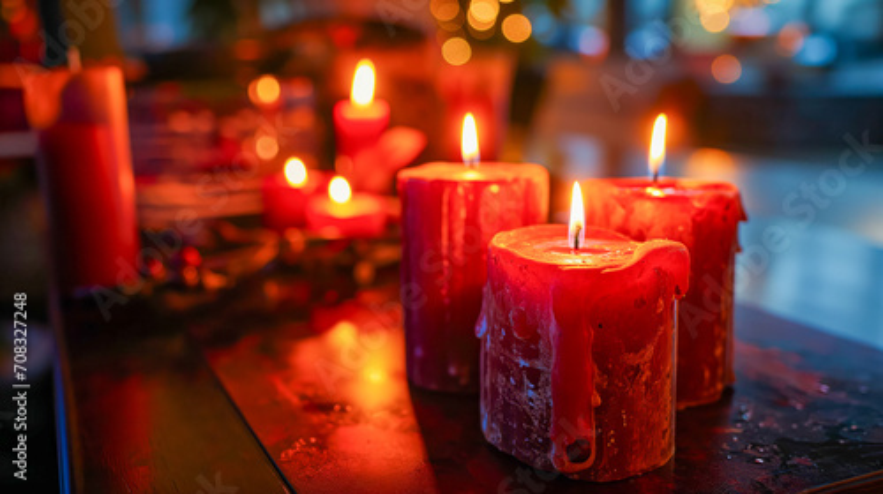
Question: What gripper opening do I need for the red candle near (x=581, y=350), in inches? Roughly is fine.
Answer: 3 in

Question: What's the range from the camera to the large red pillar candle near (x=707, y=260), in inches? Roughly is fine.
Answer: 19 in

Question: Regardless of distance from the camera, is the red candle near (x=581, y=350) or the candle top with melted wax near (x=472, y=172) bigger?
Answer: the red candle

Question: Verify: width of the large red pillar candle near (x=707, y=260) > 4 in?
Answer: no

